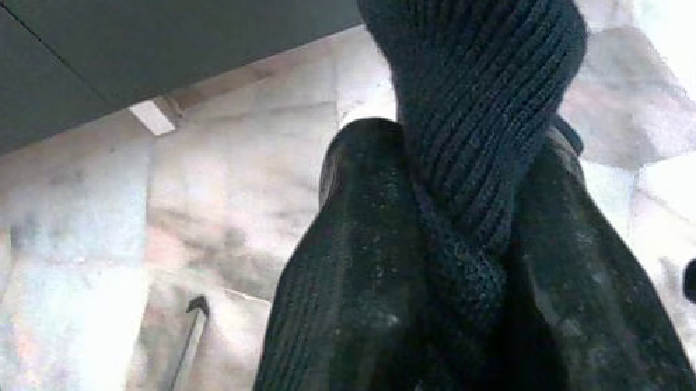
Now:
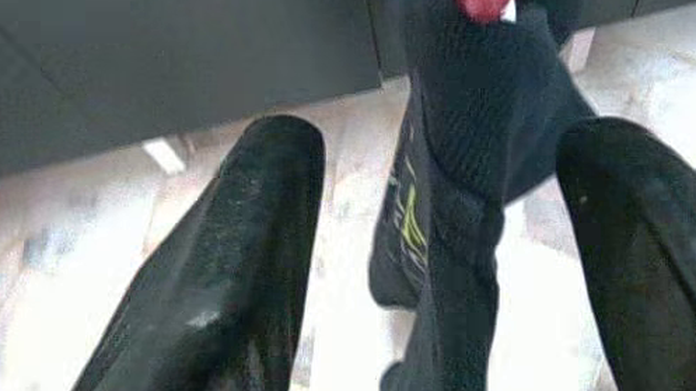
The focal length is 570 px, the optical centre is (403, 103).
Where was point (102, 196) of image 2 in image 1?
[88, 170]
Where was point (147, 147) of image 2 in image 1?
[132, 112]
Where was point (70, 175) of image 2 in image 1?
[46, 154]
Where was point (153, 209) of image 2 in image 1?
[148, 175]
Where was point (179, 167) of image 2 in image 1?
[169, 127]
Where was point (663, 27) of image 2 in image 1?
out of view
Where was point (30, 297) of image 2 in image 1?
[32, 286]
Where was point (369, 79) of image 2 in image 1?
hidden
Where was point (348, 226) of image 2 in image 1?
hidden
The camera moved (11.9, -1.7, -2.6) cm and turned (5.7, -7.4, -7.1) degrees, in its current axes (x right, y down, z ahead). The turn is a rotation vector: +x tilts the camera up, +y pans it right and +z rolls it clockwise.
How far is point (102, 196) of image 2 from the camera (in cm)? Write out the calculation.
Match in image 1: (88, 170)
Lens distortion: small
With the camera's turn undone = (88, 170) rotated by (-5.7, 7.4, 7.1) degrees = (166, 189)
Disparity in x = 166 − 102 = 64 px
Pixels from centre = 166 − 403 = -237 px
Depth = (focal length × move right − pixels from centre × move ahead) ÷ disparity = (570 × 11.9 − (-237) × (-2.6)) ÷ 64 = (6783 − 616.2) ÷ 64 = 6166.8 ÷ 64 = 96.4 cm
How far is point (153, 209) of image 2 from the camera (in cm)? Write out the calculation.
Match in image 1: (148, 175)
Lens distortion: small
With the camera's turn undone = (148, 175) rotated by (-5.7, 7.4, 7.1) degrees = (219, 202)
Disparity in x = 219 − 153 = 66 px
Pixels from centre = 219 − 403 = -184 px
Depth = (focal length × move right − pixels from centre × move ahead) ÷ disparity = (570 × 11.9 − (-184) × (-2.6)) ÷ 66 = (6783 − 478.4) ÷ 66 = 6304.6 ÷ 66 = 95.5 cm
